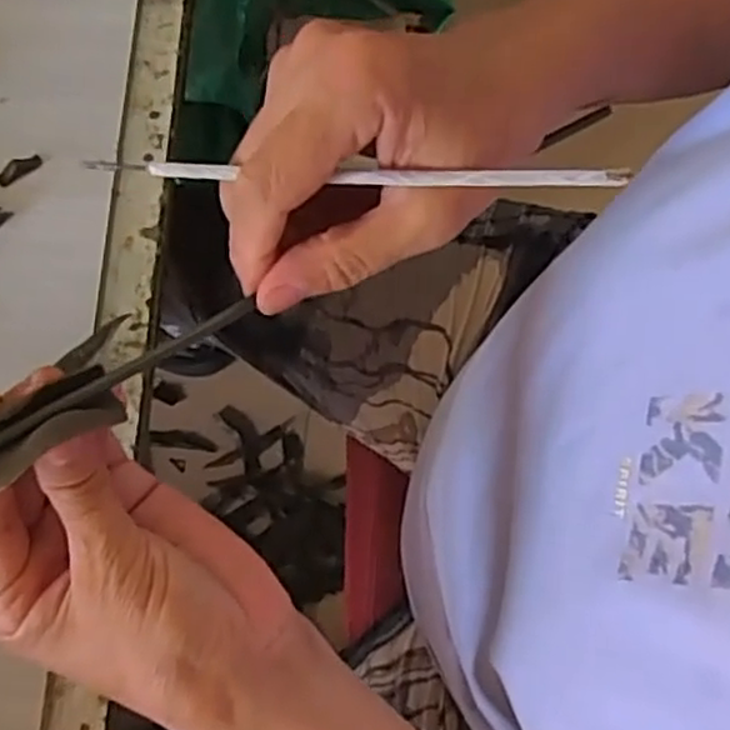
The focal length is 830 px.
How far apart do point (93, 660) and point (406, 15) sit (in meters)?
0.79

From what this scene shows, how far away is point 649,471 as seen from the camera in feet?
0.86

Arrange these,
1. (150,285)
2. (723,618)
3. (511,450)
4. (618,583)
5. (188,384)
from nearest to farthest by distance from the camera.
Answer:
(723,618)
(618,583)
(511,450)
(150,285)
(188,384)

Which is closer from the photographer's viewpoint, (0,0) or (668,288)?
(668,288)

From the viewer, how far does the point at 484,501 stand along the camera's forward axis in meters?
0.37

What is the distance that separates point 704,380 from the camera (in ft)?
0.84

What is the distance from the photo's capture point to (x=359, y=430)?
587 millimetres

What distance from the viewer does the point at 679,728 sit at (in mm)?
229

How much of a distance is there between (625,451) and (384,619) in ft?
1.14

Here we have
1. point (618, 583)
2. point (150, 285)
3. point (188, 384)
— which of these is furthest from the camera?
point (188, 384)

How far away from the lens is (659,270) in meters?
0.28

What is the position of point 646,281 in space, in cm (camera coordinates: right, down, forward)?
(9.4, -2.9, 28.8)

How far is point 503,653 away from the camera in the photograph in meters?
0.31

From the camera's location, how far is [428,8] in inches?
33.97

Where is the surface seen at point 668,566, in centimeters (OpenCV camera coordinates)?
(8.4, 5.6, 24.3)

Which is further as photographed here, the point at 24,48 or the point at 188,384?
the point at 188,384

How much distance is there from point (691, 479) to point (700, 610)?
38 mm

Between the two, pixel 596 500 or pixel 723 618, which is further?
pixel 596 500

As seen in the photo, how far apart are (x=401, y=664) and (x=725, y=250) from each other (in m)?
0.37

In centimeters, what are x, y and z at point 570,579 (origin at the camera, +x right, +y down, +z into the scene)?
(6.5, 6.9, 27.9)

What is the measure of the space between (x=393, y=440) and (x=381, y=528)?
75mm

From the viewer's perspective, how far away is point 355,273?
0.26 m

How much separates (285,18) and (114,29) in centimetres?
48.4
